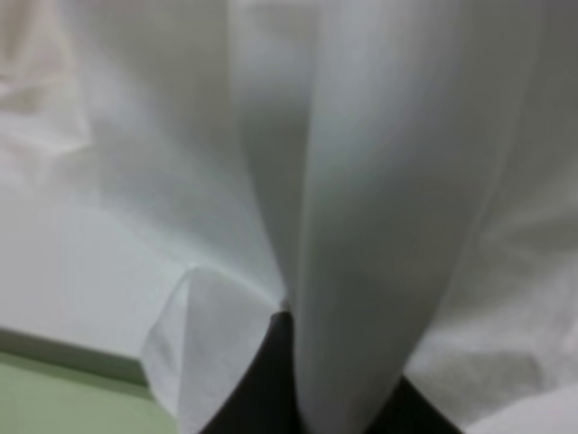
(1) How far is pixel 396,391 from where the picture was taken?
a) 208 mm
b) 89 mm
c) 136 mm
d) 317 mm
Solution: b
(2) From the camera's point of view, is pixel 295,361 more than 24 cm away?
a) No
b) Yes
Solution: a
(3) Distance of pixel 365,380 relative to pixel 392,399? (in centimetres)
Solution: 0.7 cm
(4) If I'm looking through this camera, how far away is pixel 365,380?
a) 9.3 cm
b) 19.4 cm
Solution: a
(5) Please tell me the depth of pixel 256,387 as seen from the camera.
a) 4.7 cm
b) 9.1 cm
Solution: b
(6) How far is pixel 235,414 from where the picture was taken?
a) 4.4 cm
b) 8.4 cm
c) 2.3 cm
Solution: b
